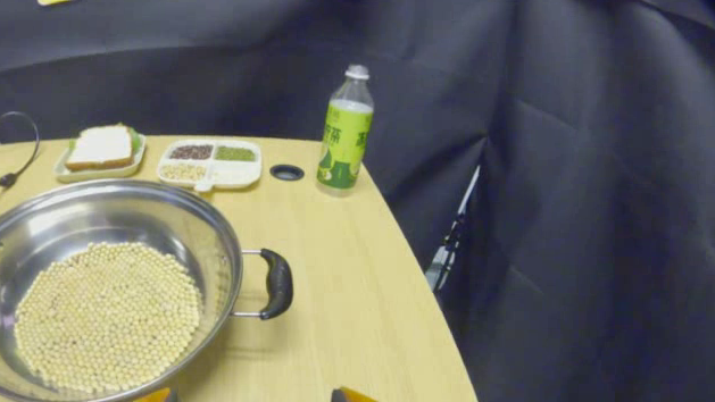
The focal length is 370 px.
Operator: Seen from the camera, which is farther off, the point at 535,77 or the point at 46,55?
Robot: the point at 535,77
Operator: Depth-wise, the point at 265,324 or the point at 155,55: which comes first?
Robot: the point at 265,324
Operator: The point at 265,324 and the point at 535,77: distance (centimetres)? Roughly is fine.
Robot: 84 cm
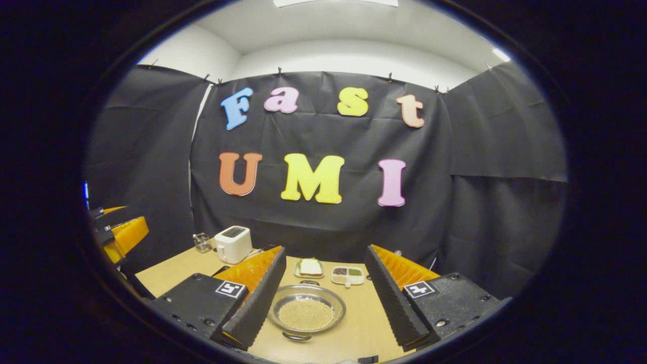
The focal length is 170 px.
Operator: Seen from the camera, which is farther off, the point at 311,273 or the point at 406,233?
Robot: the point at 406,233
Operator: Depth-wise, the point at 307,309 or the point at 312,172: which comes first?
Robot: the point at 307,309
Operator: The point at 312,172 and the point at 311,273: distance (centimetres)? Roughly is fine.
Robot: 64 cm
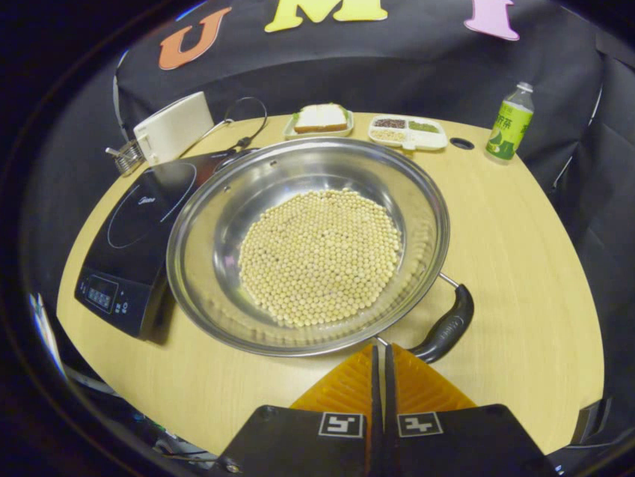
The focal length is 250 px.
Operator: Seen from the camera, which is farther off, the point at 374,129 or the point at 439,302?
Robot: the point at 374,129
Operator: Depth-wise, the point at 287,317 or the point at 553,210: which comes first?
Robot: the point at 287,317
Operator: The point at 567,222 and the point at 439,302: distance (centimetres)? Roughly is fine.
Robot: 85 cm
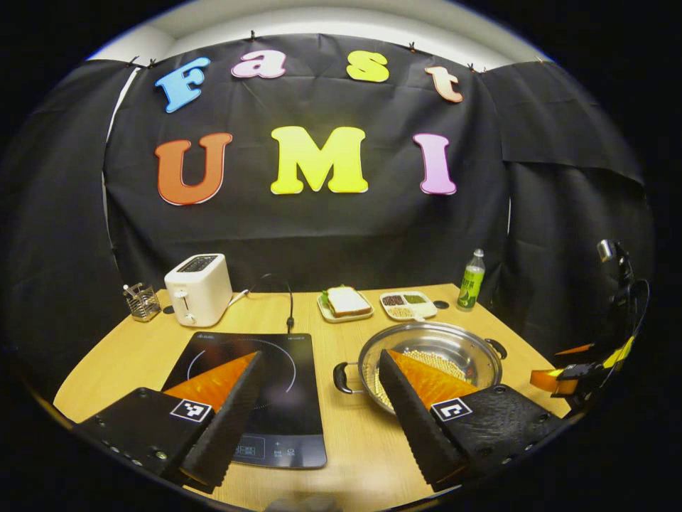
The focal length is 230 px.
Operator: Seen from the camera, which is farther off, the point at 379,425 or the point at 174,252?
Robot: the point at 174,252
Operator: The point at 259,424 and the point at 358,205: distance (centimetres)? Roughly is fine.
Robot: 77 cm
